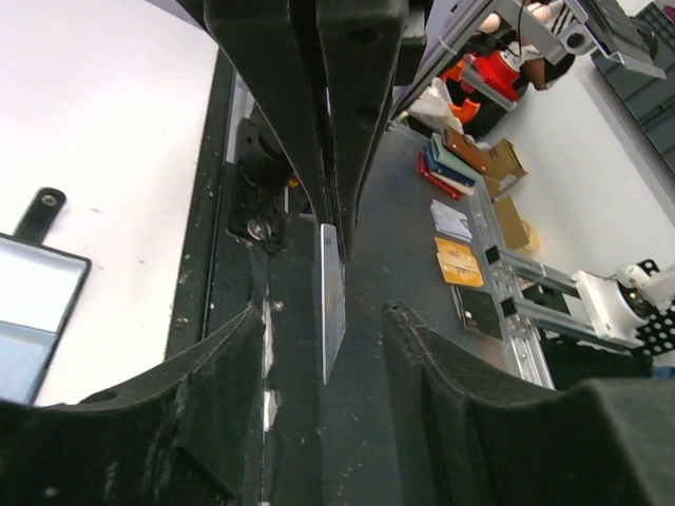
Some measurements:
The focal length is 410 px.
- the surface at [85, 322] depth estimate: 34.6 centimeters.
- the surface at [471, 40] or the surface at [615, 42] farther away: The surface at [471, 40].
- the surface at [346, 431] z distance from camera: 43.4 centimeters.
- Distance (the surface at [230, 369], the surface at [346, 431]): 37.7 centimeters.
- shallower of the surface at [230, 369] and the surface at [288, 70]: The surface at [230, 369].
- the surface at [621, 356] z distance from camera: 92.1 centimeters.
